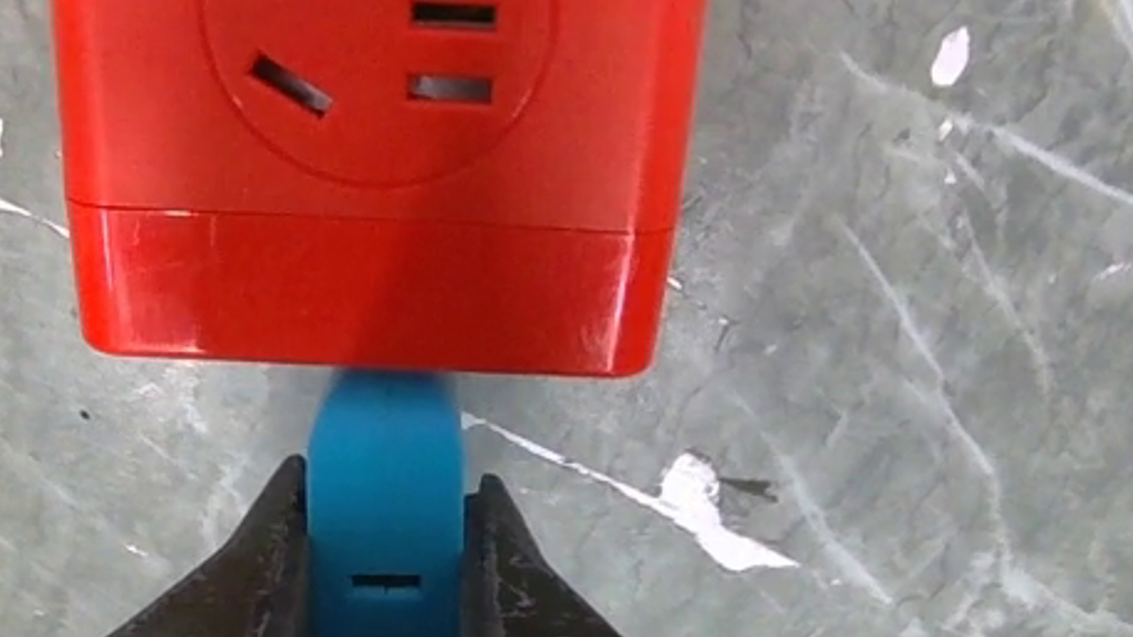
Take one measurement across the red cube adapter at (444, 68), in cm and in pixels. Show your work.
Real size: about 5.8 cm
Opposite edges: (58, 68), (692, 68)
Size in the image = 692 - 58 = 634 px
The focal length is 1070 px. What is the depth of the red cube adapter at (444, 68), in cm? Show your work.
Depth = focal length * real size / size in the image = 1070 * 5.8 / 634 = 9.8 cm
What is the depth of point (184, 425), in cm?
17.7
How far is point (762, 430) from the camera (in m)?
0.181
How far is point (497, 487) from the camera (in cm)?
13.4
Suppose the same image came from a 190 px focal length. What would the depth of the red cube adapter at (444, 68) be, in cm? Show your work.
Depth = focal length * real size / size in the image = 190 * 5.8 / 634 = 1.7 cm
